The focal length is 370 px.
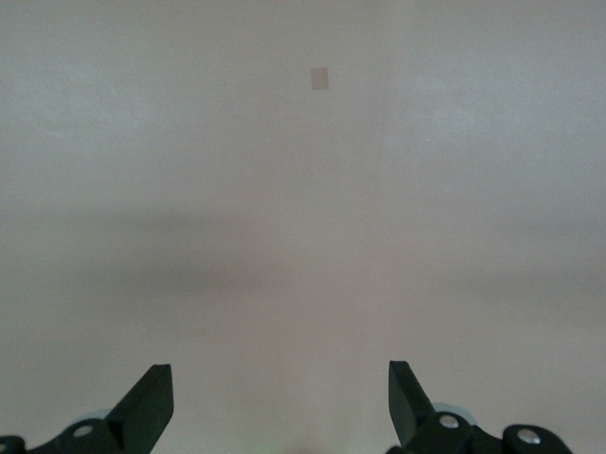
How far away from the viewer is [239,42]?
1.647 ft

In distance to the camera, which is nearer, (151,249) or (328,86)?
(328,86)

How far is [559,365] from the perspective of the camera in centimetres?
60.0

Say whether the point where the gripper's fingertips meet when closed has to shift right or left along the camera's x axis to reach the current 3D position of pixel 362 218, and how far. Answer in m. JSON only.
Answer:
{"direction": "right", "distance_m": 0.095}

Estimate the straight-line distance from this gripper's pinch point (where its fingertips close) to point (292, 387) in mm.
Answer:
496

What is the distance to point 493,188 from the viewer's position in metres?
0.540

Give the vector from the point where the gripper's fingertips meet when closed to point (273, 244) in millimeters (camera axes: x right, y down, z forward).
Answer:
(-40, -42, 401)

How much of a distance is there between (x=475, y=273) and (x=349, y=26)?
1.339 ft

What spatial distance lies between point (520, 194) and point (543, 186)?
0.034m

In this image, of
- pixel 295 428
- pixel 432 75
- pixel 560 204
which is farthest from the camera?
pixel 295 428

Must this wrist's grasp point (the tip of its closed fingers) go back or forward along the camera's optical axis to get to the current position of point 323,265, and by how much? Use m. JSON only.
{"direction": "forward", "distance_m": 0.406}

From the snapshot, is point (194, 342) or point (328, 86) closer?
point (328, 86)

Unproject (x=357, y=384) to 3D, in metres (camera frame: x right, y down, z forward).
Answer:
(0.087, 0.258, 0.615)

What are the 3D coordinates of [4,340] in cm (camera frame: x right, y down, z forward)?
(-50.2, 18.3, 60.6)

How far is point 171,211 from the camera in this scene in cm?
55.6

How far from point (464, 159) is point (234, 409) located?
55.1cm

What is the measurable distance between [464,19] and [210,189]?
425 mm

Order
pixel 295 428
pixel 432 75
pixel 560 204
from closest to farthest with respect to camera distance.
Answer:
pixel 432 75
pixel 560 204
pixel 295 428

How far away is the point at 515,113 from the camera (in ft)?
1.693

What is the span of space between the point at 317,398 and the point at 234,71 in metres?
0.535

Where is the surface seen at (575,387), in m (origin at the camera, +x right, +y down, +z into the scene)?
(0.450, 0.261, 0.608)

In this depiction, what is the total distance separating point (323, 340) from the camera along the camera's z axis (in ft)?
1.964

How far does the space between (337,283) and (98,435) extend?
1.599 feet

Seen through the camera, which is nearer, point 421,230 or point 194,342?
point 421,230

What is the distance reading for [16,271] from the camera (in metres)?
0.580

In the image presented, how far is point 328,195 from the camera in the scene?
0.546 meters

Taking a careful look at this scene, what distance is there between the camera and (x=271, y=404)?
62.6 centimetres
